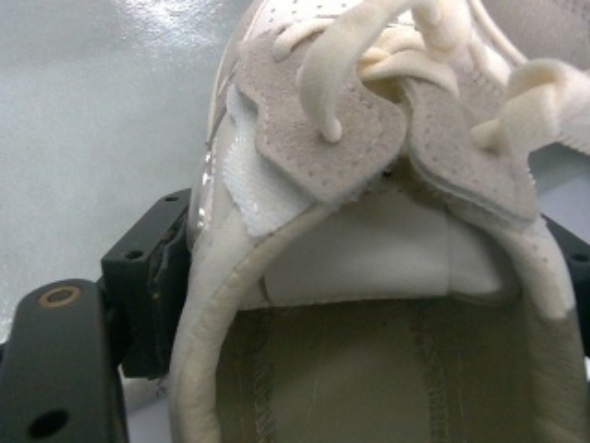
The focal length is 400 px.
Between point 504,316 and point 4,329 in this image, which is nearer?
point 504,316

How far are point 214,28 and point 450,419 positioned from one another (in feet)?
0.55

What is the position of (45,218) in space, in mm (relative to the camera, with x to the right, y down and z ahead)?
(-81, -1, 133)

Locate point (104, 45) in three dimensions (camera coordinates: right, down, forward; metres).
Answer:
(-0.076, -0.070, 0.162)

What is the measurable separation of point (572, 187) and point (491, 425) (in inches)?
5.03

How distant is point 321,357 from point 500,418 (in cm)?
3.7

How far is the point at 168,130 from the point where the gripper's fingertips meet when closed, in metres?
0.08

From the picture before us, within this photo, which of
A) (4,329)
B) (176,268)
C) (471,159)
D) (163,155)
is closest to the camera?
(471,159)

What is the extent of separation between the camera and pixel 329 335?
90mm

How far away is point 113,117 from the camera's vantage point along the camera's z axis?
149 mm

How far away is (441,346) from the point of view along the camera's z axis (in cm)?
8.3

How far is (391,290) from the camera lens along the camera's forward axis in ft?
0.20

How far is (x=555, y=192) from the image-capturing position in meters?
0.16

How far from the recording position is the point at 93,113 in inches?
5.88

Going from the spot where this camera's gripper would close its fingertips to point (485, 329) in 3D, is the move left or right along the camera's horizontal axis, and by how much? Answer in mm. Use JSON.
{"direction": "right", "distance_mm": 25}

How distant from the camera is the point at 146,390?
0.10 meters

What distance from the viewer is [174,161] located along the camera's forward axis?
0.14 meters

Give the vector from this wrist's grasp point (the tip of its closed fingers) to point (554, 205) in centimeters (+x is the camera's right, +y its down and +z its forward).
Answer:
(9.3, -0.2, 4.6)

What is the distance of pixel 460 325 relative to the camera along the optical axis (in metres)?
0.08

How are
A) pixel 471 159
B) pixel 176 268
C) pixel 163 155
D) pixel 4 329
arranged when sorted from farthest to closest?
pixel 163 155 → pixel 4 329 → pixel 176 268 → pixel 471 159

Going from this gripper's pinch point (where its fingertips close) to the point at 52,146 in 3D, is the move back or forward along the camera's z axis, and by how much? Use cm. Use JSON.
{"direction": "forward", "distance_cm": 3.5}

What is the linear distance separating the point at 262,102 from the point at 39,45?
5.73 inches

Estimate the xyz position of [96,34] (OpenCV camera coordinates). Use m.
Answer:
(-0.079, -0.075, 0.164)

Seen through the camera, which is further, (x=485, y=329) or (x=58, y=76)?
(x=58, y=76)

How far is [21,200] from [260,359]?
0.10m

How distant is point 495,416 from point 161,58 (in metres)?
0.16

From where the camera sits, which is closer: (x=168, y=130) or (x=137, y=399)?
(x=137, y=399)
